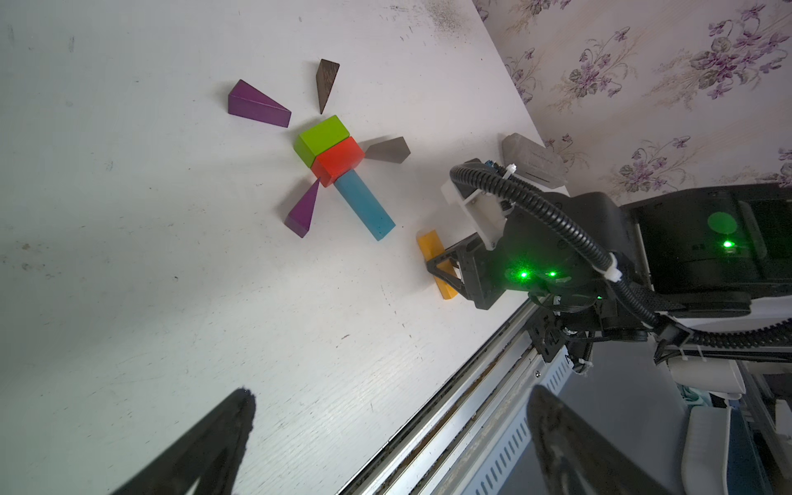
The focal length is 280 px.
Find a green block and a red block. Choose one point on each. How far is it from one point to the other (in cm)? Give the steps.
Green block: at (323, 136), depth ≈ 33.2 cm
Red block: at (345, 155), depth ≈ 34.0 cm
Difference across the image ≈ 3.1 cm
Depth difference = 34.0 - 33.2 = 0.8 cm
Distance = √(difference across the image² + depth difference²) = √(3.1² + 0.8²) = 3.2 cm
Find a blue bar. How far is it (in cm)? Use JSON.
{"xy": [350, 186], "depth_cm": 35.1}
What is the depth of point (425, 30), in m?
0.54
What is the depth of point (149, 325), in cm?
23.5
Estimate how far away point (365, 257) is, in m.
0.35
